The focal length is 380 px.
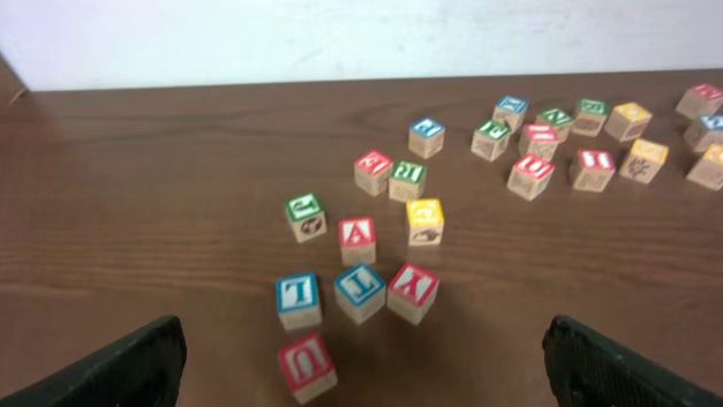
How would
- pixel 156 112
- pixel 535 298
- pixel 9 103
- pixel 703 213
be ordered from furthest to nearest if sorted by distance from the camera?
pixel 9 103, pixel 156 112, pixel 703 213, pixel 535 298

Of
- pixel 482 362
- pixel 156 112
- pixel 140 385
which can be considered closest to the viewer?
pixel 140 385

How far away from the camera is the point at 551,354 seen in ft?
0.30

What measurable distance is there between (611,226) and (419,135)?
0.21 meters

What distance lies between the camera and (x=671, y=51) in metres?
0.52

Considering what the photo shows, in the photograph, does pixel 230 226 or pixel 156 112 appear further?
pixel 156 112

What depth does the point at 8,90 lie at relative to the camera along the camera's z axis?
565 millimetres

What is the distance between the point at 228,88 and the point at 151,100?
113 millimetres

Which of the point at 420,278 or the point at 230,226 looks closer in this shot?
the point at 420,278

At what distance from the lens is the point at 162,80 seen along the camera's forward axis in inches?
22.59

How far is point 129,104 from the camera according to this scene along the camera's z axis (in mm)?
545

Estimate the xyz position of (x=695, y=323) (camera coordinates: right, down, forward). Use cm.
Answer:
(26.0, 9.3, 28.7)

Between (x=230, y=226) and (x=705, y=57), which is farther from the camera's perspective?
(x=705, y=57)

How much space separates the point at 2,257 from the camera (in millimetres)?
363

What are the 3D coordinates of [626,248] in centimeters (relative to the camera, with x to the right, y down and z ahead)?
(24.1, 4.1, 33.7)

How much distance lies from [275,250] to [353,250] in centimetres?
8.2

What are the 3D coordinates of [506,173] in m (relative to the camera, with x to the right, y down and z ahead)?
(0.159, -0.033, 0.409)

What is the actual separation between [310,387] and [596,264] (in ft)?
0.86

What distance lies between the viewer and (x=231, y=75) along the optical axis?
566mm

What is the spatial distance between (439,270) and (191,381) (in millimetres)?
215

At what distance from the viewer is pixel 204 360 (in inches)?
11.24

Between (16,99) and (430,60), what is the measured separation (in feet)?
2.07

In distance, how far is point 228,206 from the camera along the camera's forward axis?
1.293ft
